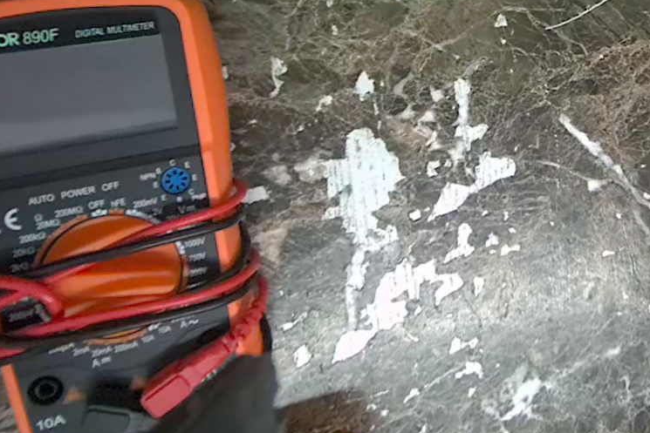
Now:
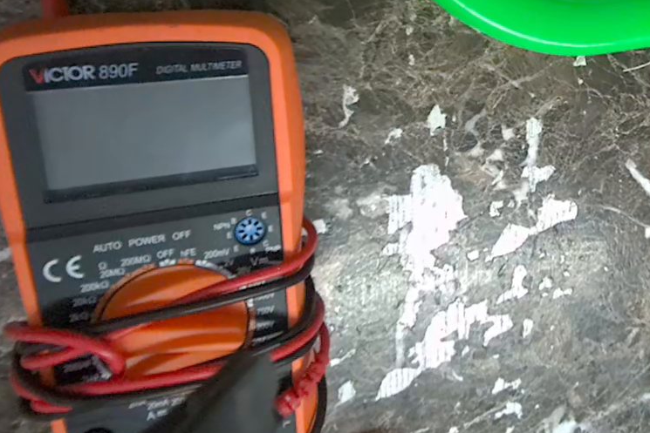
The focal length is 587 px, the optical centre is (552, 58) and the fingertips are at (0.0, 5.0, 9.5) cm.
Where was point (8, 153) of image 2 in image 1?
out of view
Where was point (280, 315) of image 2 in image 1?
[212, 261]
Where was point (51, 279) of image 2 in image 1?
out of view
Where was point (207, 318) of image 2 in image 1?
[139, 263]
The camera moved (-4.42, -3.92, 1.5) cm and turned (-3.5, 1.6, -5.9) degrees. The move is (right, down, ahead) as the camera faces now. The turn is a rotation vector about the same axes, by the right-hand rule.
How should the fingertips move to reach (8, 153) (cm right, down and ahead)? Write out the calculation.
Same point in image 1: out of view, so can't triangulate
Depth ~ 16.5 cm
Right of the camera ~ -15.3 cm
Down from the camera ~ 2.5 cm
Offset = (right, down, depth) - fingertips = (-15.3, 2.5, 16.5) - (0.0, 5.0, 9.5) = (-15.3, -2.5, 7.0) cm
Between the fingers? no
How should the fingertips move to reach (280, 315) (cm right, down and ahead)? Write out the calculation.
Same point in image 1: (212, 261)
Lens distortion: small
Corrected for the turn = (212, 261) rotated by (3.5, -1.6, 5.9) degrees = (179, 188)
Shift in y = 188 - 315 = -127 px
Pixels from centre = 188 - 58 = 130 px
Depth = (focal length * move down - pixels from centre * move ahead) / shift = (587 * (-3.92) - 130 * 1.5) / (-127) = (-2301.04 - 195) / (-127) = -2496.04 / (-127) = 19.7 cm
Right of the camera ~ -9.1 cm
Down from the camera ~ 8.1 cm
Offset = (right, down, depth) - fingertips = (-9.1, 8.1, 19.7) - (0.0, 5.0, 9.5) = (-9.1, 3.1, 10.2) cm
Between the fingers? no
